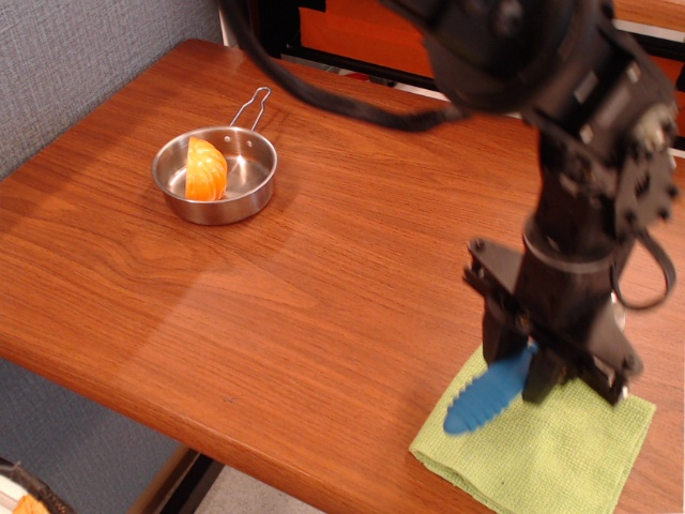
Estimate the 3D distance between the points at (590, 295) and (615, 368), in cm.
3.5
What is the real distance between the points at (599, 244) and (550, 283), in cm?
3.0
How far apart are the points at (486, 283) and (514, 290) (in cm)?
2.9
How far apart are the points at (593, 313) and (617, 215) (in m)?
0.08
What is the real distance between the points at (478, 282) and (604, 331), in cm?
7.2
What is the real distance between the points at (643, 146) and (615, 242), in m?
0.05
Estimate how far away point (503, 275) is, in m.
0.33
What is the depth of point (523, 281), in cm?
30.9
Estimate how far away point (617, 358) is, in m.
0.29
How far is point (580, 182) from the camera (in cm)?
25.6
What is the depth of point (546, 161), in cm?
27.3
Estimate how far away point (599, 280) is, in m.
0.30
